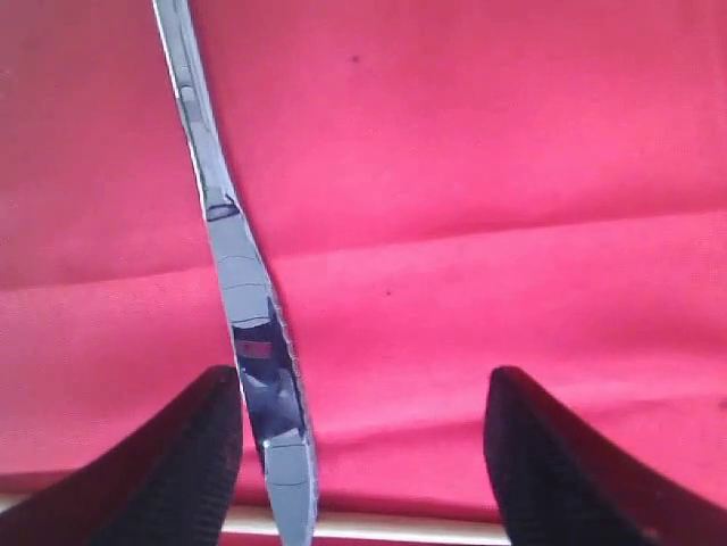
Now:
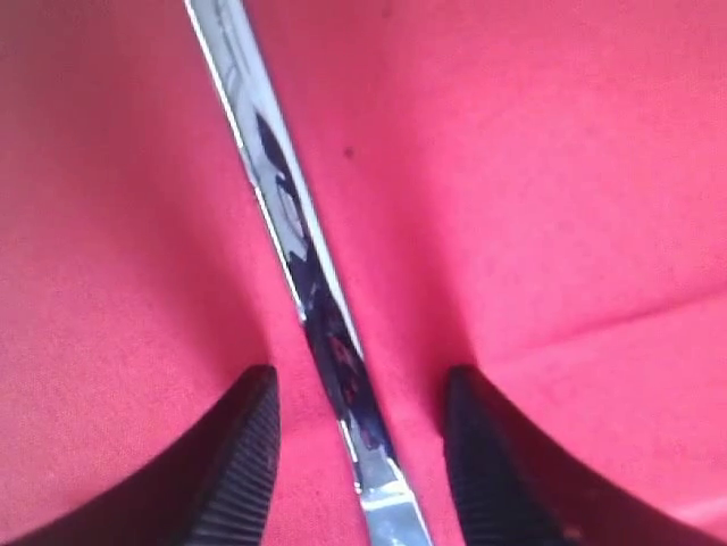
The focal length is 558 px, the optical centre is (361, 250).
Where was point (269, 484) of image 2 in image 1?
on the gripper
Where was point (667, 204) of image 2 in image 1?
[598, 124]
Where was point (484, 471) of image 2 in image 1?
on the gripper
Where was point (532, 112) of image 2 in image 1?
[520, 39]
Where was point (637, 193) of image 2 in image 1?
[580, 113]
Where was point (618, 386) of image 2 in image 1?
[542, 256]
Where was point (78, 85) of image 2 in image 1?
out of view
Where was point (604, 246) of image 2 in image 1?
[551, 146]
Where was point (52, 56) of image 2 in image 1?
out of view
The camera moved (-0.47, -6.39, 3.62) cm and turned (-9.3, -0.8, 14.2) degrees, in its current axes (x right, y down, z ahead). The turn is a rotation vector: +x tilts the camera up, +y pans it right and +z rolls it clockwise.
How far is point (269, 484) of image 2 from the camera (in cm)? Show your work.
Same point in image 1: it moves with the camera, so can't triangulate
Estimated depth ≈ 10.7 cm
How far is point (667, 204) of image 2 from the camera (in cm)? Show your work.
Same point in image 1: (598, 124)
Lens distortion: small
Corrected for the turn = (598, 124) rotated by (9.3, 0.8, -14.2) degrees = (570, -36)
Shift in y = -36 - 204 = -240 px
Pixels from centre = -36 - 250 = -286 px
Depth = (focal length × move down - pixels from centre × move ahead) / shift = (558 × (-6.39) - (-286) × 3.62) / (-240) = (-3565.62 - (-1035.32)) / (-240) = -2530.3 / (-240) = 10.5 cm
